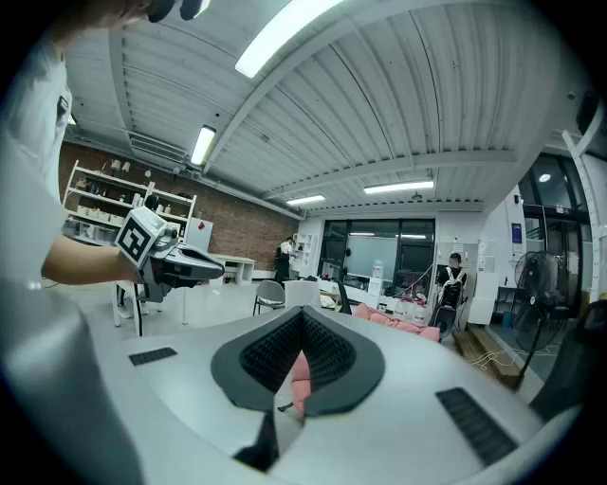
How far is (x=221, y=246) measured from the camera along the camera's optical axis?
12.533ft

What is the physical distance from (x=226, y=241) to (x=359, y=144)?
405.2cm

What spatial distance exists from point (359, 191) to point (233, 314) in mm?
3772

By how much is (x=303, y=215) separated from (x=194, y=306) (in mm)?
4515

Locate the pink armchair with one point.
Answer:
[300, 377]

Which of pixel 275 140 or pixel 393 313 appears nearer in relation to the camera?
pixel 275 140

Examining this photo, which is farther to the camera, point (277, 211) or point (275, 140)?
point (277, 211)

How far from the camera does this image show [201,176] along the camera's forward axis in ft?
9.872

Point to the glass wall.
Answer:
(410, 258)

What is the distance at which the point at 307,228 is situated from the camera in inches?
214.74

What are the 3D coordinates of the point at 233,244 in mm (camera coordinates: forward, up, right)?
(4090, -176, -2137)

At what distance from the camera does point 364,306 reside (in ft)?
3.395

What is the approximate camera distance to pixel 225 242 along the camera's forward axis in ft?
12.801

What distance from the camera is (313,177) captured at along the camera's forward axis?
3074mm

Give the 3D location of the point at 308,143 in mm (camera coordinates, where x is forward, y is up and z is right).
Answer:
(2048, 1539, 75)

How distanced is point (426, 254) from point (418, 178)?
200.6cm

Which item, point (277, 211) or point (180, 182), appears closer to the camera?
point (180, 182)

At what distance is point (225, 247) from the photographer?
3.903 m

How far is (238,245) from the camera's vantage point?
13.769ft
